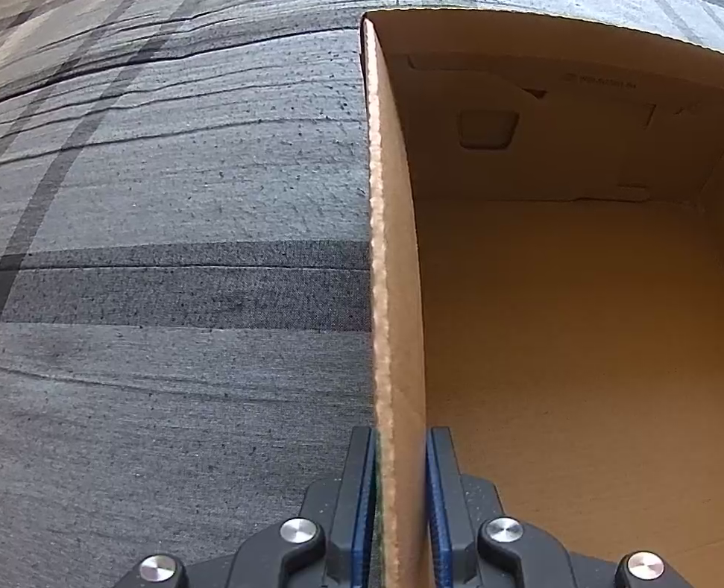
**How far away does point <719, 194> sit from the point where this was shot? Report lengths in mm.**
218 millimeters

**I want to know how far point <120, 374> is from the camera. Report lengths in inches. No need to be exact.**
8 inches

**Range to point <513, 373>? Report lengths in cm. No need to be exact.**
20 centimeters

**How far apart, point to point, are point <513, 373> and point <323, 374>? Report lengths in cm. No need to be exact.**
9 centimeters

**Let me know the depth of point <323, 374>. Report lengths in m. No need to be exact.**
0.20 meters

